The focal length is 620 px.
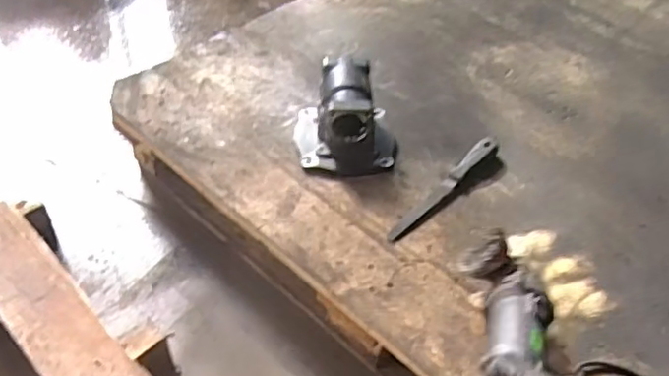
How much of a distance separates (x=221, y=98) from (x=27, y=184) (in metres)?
0.355

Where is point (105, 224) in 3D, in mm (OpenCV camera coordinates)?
(-368, 59, 994)

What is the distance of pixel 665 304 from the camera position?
31.24 inches

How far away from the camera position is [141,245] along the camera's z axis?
3.208ft

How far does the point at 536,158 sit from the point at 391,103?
24.7cm

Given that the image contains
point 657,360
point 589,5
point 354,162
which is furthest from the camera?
point 589,5

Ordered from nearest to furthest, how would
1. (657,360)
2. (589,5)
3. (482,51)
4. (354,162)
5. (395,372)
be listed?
(657,360), (395,372), (354,162), (482,51), (589,5)

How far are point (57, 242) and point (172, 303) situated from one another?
21.7 cm

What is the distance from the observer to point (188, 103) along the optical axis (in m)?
1.007

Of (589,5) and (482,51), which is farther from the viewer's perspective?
(589,5)

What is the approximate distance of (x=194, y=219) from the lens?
39.23 inches

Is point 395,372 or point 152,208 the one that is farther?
point 152,208

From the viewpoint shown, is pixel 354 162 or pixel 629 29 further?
pixel 629 29

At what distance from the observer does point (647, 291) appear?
31.73 inches

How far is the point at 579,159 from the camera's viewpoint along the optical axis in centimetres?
95.6

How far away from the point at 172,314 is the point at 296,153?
298mm

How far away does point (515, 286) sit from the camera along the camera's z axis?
2.231 ft

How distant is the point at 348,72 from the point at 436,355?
434 mm

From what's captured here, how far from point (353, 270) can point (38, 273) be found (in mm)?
418

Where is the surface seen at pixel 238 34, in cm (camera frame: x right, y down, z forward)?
(-17.8, -28.4, 114.8)

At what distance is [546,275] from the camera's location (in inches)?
31.98

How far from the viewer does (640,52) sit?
1.157 meters

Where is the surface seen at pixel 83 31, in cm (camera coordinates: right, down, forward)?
(-55.3, -34.5, 136.1)
